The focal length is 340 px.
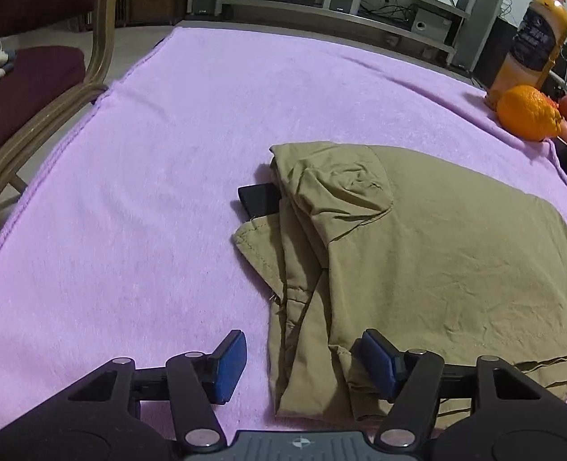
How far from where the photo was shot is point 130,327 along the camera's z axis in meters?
0.151

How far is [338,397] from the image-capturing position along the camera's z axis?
0.433 ft

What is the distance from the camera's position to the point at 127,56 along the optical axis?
1391 mm

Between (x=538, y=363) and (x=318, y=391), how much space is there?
0.136 metres

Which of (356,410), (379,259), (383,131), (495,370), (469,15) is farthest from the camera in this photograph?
(469,15)

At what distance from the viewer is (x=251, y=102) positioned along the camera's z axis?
0.325 meters

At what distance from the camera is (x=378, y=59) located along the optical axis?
1.672ft

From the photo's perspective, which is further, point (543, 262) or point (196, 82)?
point (196, 82)

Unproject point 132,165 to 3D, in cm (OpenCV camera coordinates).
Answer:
(-11.7, -5.2, 23.4)

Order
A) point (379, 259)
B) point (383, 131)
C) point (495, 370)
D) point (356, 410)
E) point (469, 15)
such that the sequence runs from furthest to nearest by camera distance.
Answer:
point (469, 15)
point (383, 131)
point (379, 259)
point (356, 410)
point (495, 370)

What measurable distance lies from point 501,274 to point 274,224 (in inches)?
5.66

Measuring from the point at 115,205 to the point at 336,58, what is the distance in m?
0.423

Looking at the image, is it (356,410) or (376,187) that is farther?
(376,187)

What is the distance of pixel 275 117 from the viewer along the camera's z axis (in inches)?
12.18

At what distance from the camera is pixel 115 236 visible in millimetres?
188

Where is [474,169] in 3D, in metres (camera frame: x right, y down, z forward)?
(0.207, -0.071, 0.316)

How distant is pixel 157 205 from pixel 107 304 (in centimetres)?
7.7

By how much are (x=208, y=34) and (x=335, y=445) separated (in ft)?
1.953

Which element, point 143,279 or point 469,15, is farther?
point 469,15

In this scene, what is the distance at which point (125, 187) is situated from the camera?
8.56 inches

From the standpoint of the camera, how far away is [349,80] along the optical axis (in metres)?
0.416

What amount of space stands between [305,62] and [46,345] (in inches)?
17.96

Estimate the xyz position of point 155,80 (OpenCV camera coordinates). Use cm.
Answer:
(-15.2, -17.9, 34.3)
